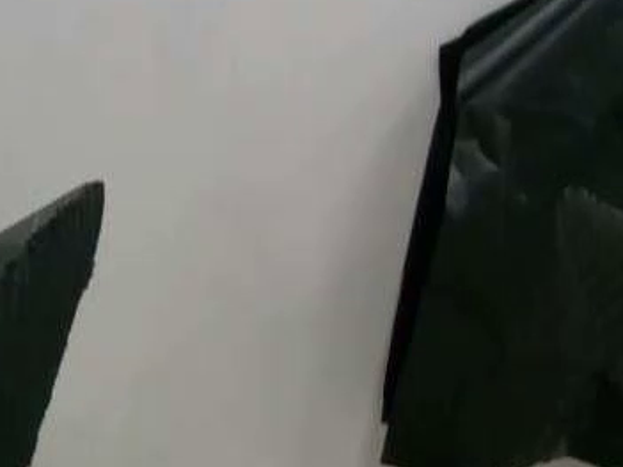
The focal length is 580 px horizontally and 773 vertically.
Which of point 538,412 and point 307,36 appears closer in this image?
point 307,36

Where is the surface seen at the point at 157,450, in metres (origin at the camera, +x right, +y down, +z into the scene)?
(-0.146, 0.153, 0.540)

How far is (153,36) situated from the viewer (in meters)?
0.427

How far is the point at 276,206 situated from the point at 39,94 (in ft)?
0.647

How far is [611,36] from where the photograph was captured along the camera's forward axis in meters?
0.421

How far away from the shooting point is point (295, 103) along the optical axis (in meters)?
0.453

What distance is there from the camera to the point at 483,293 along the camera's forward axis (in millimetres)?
473

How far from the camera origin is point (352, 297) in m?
0.510

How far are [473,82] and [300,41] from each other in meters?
0.130

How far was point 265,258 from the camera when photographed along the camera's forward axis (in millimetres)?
491

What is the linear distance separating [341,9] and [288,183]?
11.2 cm

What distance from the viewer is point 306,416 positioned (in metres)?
0.542

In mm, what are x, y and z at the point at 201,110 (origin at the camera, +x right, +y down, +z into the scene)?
(-87, -73, 448)

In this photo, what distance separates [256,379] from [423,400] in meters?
0.147

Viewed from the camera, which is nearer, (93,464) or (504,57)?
(504,57)

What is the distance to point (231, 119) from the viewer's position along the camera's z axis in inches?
17.80

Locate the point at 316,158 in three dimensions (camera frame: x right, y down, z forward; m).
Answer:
(0.004, -0.046, 0.469)

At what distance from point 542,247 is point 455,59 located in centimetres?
13.3

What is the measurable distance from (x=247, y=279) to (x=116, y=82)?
163 millimetres

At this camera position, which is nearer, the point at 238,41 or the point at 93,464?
the point at 238,41

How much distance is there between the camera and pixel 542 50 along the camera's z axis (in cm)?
41.8
